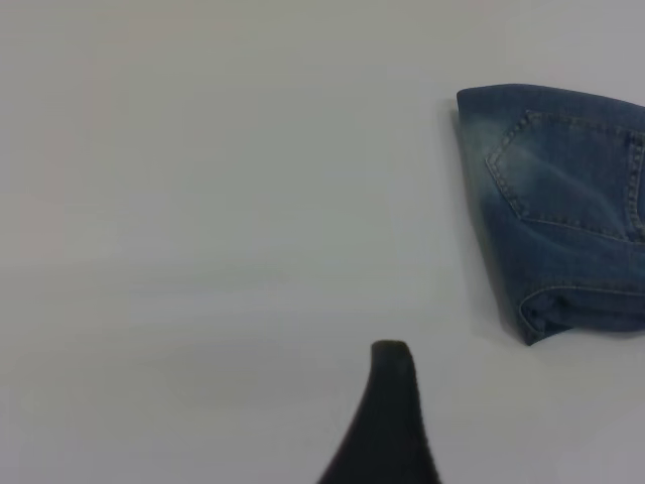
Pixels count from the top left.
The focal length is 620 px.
From where the picture was taken, the point at (x=405, y=444) is about 0.088 metres away.
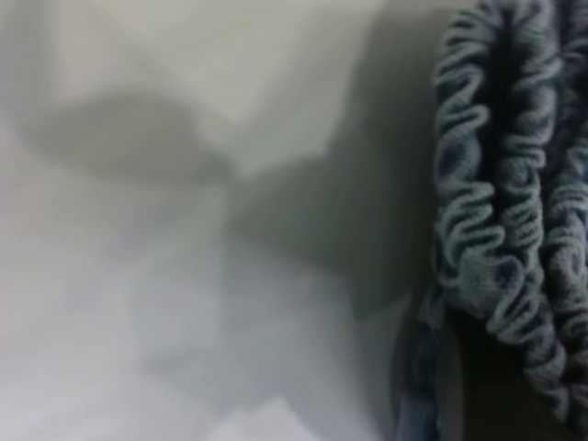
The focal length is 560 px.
From where the picture was taken, the point at (x=521, y=412) is about 0.092 metres away.
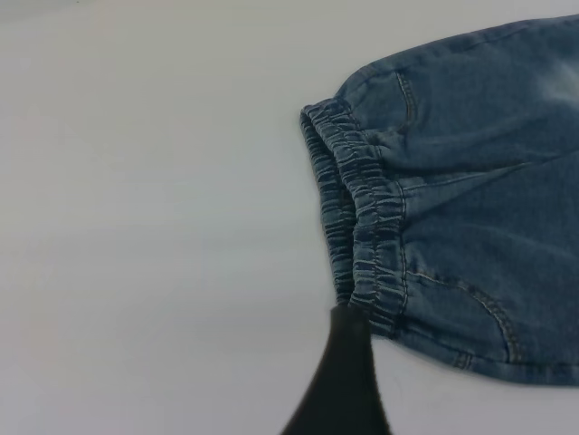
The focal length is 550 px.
From where the picture was taken, the point at (x=216, y=111) is about 0.531 metres away.
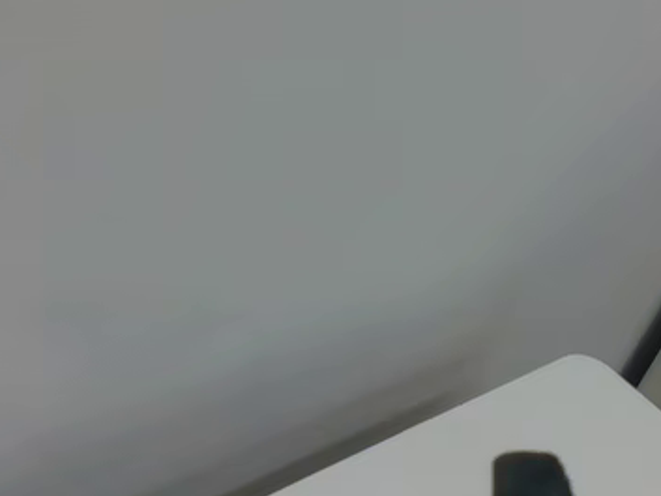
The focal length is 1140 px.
From where the picture was taken, the point at (x=313, y=158) is about 0.605 metres away.
